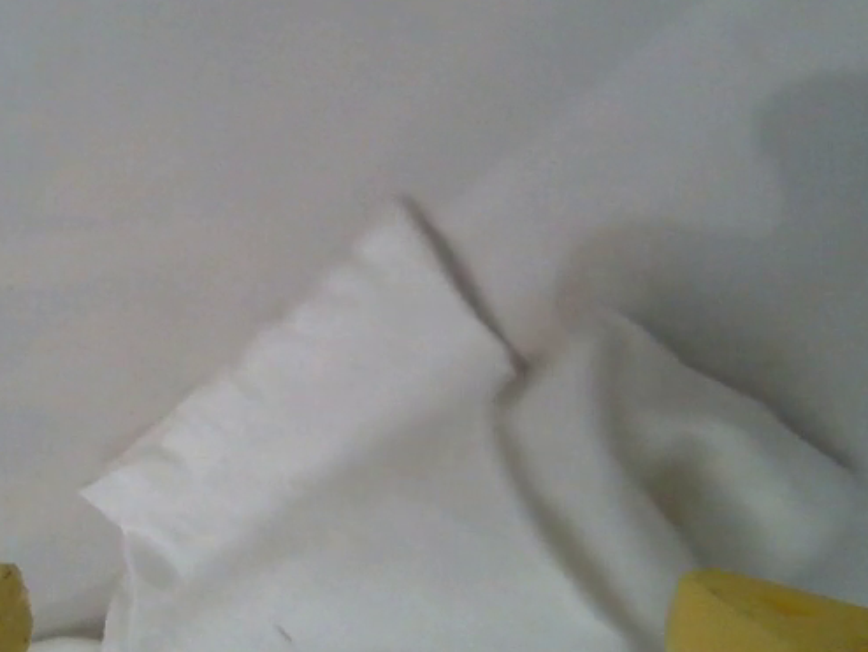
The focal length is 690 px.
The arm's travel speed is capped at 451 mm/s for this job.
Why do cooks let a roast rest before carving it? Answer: Resting helps the meat hold on to more of its juices when it's cut.
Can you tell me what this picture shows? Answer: It shows a piece of crumpled white fabric lying on a pale surface, with yellow gripper tips showing at the bottom corners.
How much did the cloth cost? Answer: I can't tell the cloth's price from a photo.
Give me the fingertip distance to the point at (359, 547). I need it in millimetres. Answer: 93
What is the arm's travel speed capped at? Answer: 451 mm/s
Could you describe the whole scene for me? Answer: A white, wrinkled piece of fabric with soft folds lies on a plain, pale surface. Yellow gripper tips poke in at the lower left and lower right corners, and a soft shadow falls on the right side. The image is a little blurry.
